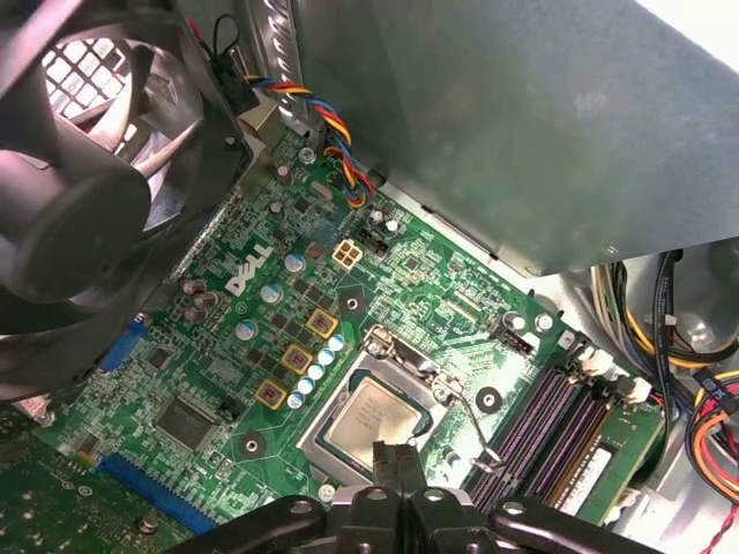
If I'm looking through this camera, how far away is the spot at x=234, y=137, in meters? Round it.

0.14 m, roughly.

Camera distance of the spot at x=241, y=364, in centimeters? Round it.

Depth: 20 cm.

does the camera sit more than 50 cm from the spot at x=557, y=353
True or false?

false

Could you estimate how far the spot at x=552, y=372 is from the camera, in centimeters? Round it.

Looks like 20 cm.

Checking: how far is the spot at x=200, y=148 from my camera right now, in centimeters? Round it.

It's 14 cm away.

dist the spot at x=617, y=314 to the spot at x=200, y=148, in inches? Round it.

~7 in

